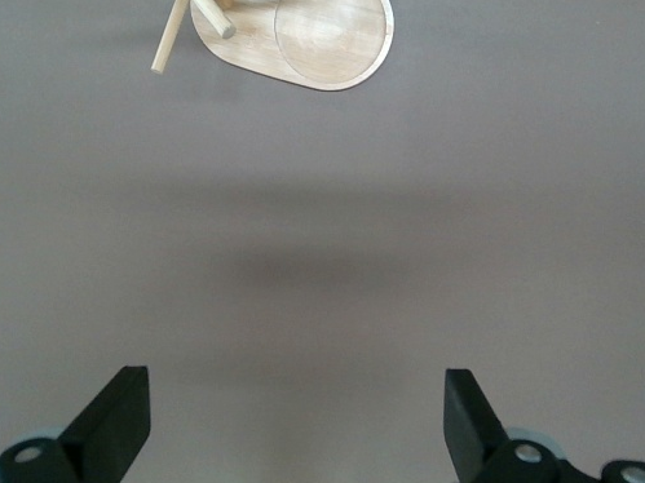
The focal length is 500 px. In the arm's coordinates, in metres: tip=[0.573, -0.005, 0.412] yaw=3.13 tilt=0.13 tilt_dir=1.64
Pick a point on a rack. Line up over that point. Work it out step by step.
Rack: pixel (300, 14)
Where the gripper would land: (317, 163)
Gap right in the picture ≈ -0.015 m
Gap up in the picture ≈ 0.161 m
Picture right, in the arm's axes = (cos(yaw), sin(yaw)) = (cos(3.13), sin(3.13)) = (-1.000, 0.012)
Picture up, in the arm's axes = (-sin(yaw), cos(yaw)) = (-0.012, -1.000)
Move = gap right × picture right + gap up × picture up = -0.015 × (-1.000, 0.012) + 0.161 × (-0.012, -1.000) = (0.013, -0.161) m
New position = tip + move = (0.573, -0.005) + (0.013, -0.161) = (0.586, -0.166) m
Distance to move = √(0.013² + (-0.161)²) = 0.162 m
Lined up before the move (within 0.02 m)? 0.162 ≥ 0.02, so no
